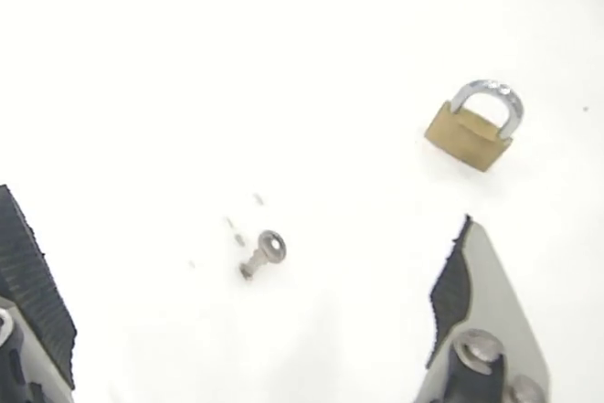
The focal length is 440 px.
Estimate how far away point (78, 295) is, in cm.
25.4
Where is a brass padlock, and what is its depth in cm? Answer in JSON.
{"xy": [455, 129], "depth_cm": 26.0}
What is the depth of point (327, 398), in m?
0.227
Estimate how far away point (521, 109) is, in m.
0.229
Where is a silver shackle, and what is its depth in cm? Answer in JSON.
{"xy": [496, 89], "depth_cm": 22.9}
